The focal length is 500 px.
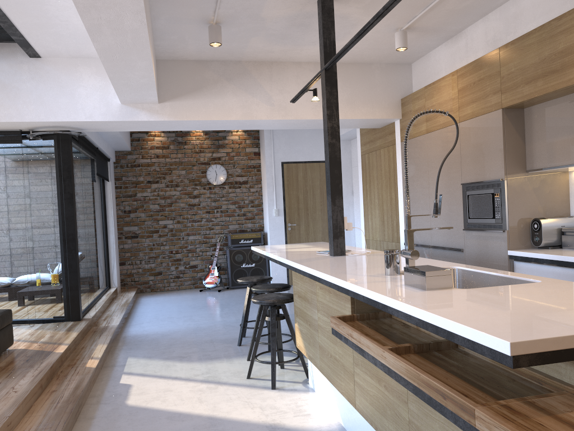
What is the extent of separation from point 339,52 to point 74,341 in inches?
135

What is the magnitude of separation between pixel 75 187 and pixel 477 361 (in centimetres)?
511

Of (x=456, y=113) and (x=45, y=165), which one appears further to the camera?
(x=45, y=165)

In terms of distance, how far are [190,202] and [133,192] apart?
0.96 meters

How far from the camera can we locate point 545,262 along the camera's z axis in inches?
140

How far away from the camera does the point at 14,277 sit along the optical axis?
543cm

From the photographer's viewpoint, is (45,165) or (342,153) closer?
(45,165)

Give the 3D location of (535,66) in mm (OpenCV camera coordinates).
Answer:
(1769, -1116, 3546)

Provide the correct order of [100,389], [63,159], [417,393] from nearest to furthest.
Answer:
[417,393], [100,389], [63,159]

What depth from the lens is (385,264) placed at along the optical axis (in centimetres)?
257

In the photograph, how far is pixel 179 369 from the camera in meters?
4.13

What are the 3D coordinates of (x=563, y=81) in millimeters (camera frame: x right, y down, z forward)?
(1835, -938, 3298)

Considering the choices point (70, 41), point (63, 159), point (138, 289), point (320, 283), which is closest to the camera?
point (320, 283)

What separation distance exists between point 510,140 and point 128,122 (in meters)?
3.59

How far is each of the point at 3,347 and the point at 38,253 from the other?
1.56m

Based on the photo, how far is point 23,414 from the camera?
9.90ft

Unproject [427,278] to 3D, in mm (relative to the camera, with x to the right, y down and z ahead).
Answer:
(577, 225, 2043)

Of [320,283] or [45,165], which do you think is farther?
[45,165]

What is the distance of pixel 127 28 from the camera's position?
9.90ft

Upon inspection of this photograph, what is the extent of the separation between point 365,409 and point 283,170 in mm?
6501

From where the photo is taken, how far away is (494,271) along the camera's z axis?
8.26 ft

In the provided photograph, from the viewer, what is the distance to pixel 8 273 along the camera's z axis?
17.8 feet

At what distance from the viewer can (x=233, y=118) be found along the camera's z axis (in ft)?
17.1
